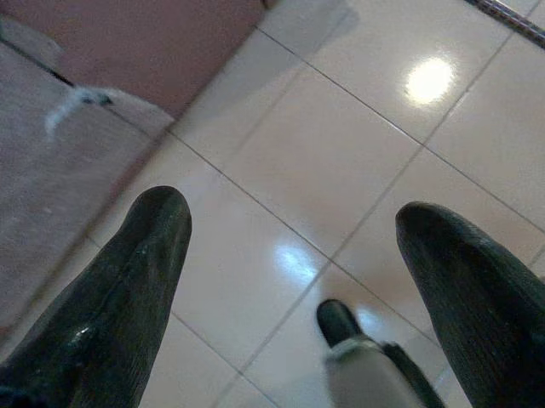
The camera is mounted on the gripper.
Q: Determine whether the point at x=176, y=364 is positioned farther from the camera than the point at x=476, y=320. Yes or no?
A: yes
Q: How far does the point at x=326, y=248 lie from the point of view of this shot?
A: I'd estimate 69 cm.
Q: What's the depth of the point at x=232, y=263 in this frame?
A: The depth is 71 cm.
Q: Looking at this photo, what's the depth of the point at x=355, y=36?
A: 71 cm.
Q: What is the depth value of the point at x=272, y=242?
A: 70 cm from the camera.
